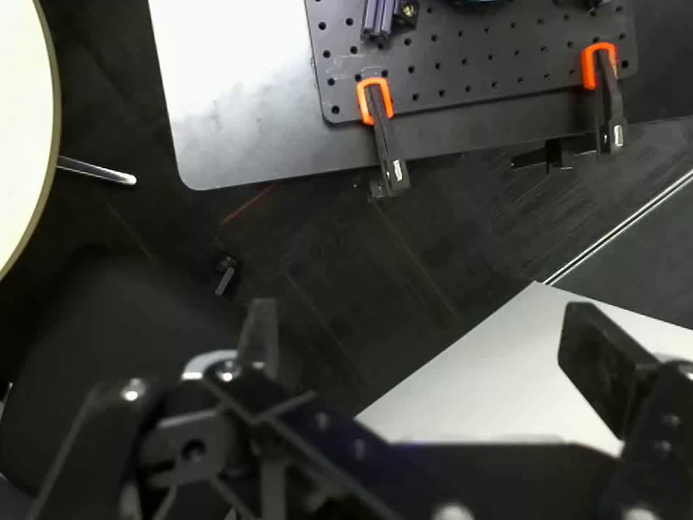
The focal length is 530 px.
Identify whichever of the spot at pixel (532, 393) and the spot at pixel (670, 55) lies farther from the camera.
The spot at pixel (532, 393)
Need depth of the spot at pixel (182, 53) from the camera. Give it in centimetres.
47.2 centimeters
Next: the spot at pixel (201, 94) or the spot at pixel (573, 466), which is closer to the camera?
The spot at pixel (573, 466)
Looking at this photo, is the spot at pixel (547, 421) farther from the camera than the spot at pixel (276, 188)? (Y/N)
N
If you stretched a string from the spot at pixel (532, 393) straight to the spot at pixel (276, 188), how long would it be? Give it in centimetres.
78.0 centimeters
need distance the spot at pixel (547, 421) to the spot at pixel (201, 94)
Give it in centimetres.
73.7 centimeters
